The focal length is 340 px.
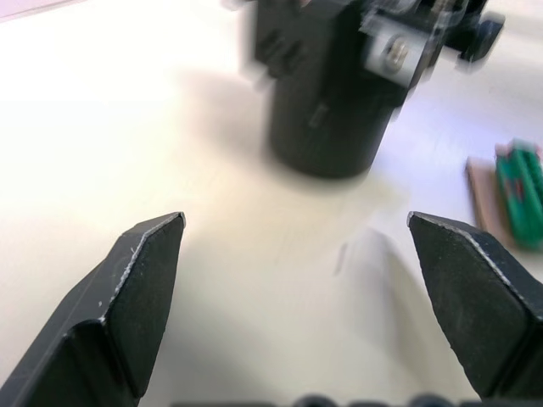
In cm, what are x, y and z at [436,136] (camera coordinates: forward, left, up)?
(15.4, -7.6, 3.0)

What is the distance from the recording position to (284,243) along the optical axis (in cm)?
11.1

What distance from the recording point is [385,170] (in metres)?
0.137

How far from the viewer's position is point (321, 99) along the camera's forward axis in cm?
10.3

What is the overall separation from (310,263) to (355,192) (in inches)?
1.46

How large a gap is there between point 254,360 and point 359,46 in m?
0.086

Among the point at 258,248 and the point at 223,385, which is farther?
the point at 258,248

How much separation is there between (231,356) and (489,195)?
11.1cm

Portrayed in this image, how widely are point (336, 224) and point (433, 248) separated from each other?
36 mm

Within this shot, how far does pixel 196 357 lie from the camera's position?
8.3 cm

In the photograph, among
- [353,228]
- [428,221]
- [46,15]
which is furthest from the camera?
[46,15]

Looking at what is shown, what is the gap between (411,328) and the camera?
9.3 cm

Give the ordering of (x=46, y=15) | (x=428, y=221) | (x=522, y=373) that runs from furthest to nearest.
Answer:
(x=46, y=15)
(x=428, y=221)
(x=522, y=373)

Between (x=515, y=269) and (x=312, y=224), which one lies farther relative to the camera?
(x=312, y=224)

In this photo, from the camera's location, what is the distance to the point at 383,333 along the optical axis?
92mm

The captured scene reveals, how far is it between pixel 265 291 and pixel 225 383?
2.7 cm

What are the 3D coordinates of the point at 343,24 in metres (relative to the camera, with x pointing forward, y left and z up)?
(0.083, -0.018, 0.044)

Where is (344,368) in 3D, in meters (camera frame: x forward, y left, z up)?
(0.085, -0.019, -0.043)

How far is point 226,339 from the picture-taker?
88 millimetres

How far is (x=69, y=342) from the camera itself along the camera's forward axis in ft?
0.180

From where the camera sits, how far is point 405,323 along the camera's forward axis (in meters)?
0.094

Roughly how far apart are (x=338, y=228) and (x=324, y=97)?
44 mm
